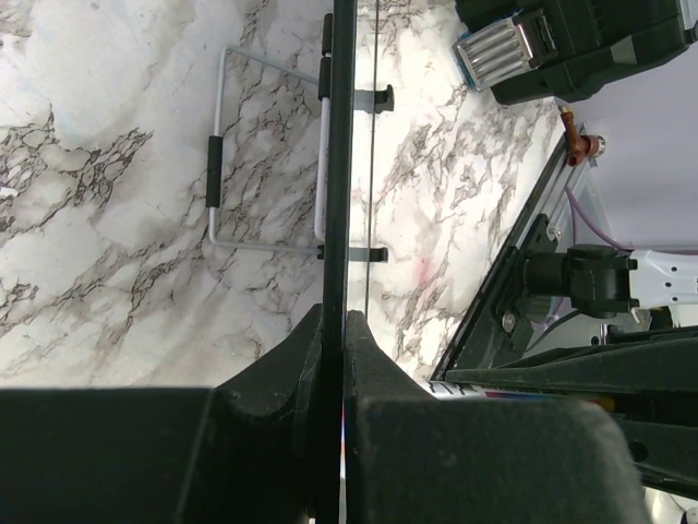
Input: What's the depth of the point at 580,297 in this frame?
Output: 0.533 m.
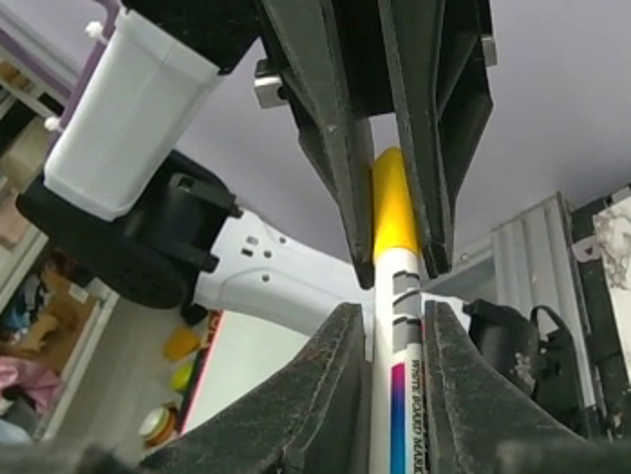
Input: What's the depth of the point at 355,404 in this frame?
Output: 0.120 m.
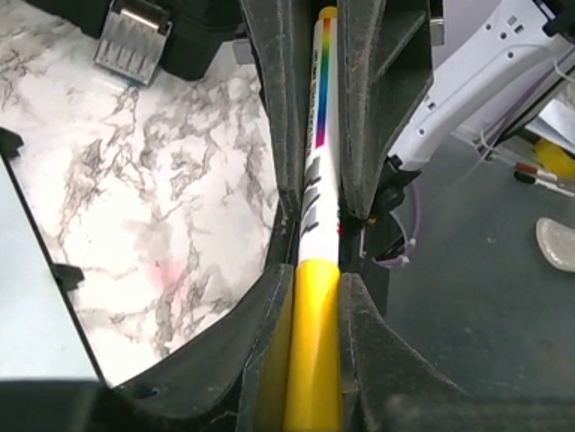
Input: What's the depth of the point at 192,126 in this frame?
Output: 0.708 m.
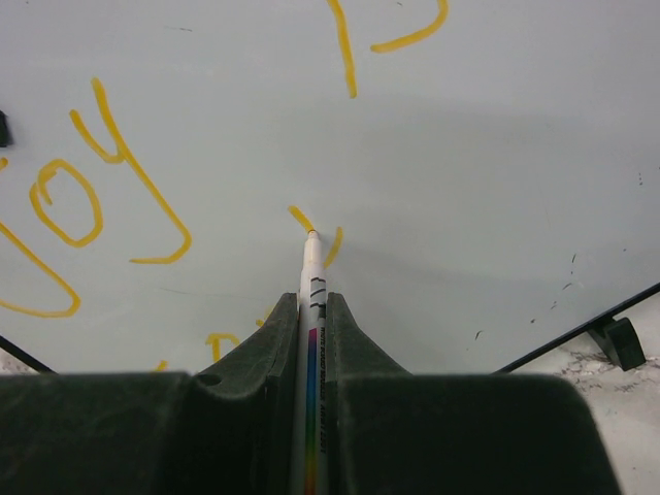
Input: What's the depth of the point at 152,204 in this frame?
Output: 0.168 m.
